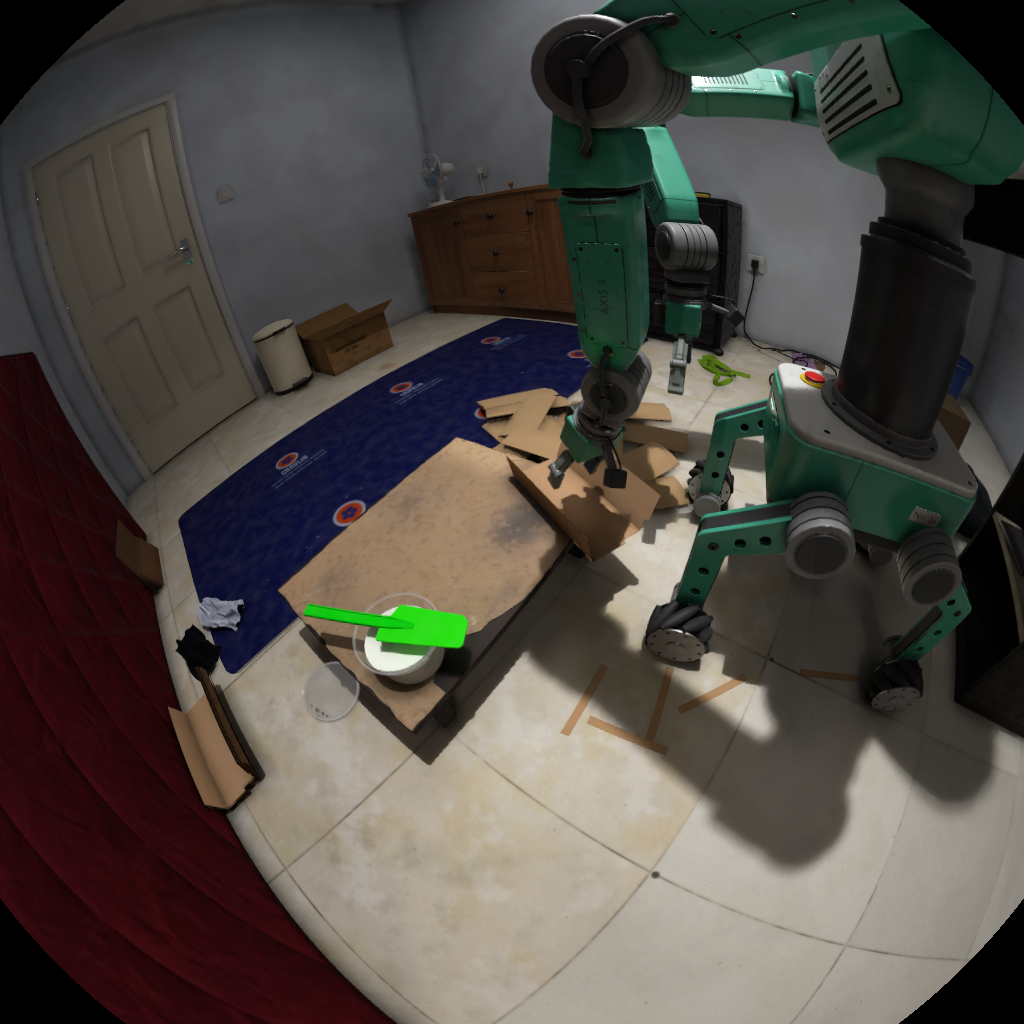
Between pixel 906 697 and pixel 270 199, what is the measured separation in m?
3.051

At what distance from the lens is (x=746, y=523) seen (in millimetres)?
409

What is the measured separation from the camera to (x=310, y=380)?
73.34 inches

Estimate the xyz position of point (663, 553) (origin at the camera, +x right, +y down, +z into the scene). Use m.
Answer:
(0.308, 0.084, 0.741)

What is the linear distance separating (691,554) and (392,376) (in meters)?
1.549

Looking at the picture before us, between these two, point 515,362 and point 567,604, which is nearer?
point 567,604

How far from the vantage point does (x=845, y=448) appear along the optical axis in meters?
0.316

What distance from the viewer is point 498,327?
1.944 meters

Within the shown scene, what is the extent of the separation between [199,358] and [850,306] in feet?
10.682

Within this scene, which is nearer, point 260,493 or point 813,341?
point 260,493

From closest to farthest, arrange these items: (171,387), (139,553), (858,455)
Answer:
(858,455), (139,553), (171,387)

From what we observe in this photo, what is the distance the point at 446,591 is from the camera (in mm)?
564

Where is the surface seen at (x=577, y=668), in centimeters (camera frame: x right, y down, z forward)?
(10.8, 25.9, 59.9)

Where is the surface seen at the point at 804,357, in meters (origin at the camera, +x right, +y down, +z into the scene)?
(1.388, -0.733, 1.364)

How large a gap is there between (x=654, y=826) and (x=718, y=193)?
2193 millimetres

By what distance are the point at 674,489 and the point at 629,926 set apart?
0.852 meters

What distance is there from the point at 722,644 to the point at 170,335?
2.566 m

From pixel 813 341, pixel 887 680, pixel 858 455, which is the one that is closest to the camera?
pixel 858 455

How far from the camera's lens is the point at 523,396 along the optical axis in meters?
1.234

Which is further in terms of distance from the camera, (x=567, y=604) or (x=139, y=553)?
(x=139, y=553)

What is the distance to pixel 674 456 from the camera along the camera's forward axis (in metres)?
0.958

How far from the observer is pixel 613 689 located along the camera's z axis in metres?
0.561

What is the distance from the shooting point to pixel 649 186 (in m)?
0.400
